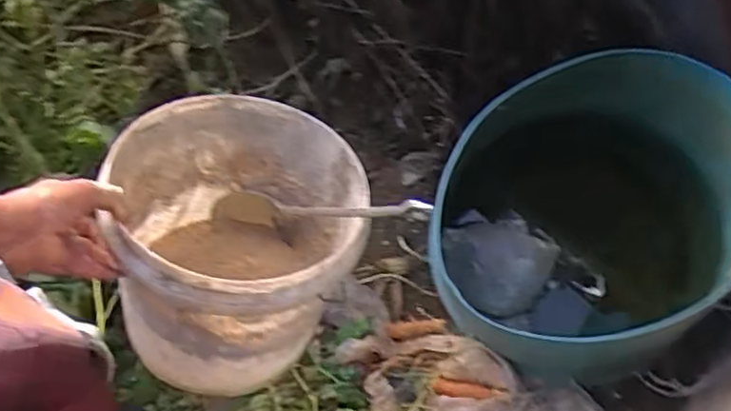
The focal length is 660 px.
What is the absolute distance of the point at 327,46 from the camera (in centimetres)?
151.7

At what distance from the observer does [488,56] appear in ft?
4.88

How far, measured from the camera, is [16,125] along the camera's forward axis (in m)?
1.07

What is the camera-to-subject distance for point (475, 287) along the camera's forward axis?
1.28m

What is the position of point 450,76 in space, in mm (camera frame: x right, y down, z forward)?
(190, -287, 1474)

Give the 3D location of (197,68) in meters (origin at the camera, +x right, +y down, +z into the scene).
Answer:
(-0.418, -0.342, 1.673)

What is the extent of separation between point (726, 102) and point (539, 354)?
2.054ft

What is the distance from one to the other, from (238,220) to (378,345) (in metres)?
0.57

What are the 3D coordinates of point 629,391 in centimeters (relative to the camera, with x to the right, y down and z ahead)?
(52.6, 37.1, 130.2)

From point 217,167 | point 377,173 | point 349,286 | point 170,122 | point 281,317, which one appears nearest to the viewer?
point 281,317

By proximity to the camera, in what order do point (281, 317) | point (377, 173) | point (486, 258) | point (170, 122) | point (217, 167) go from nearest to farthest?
1. point (281, 317)
2. point (170, 122)
3. point (217, 167)
4. point (486, 258)
5. point (377, 173)

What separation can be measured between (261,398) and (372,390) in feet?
0.74

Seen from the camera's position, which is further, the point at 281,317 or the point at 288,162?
the point at 288,162

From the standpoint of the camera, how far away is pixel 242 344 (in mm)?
679

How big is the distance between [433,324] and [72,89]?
2.797ft

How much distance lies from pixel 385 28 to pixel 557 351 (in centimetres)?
81.3

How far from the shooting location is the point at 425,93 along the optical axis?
4.781ft

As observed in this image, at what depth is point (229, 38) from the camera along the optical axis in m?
1.61

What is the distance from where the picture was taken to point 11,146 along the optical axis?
3.544ft

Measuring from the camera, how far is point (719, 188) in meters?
1.44

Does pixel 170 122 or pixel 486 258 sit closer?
pixel 170 122

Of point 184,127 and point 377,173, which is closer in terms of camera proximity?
point 184,127

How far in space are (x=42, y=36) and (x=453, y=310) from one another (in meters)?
0.99
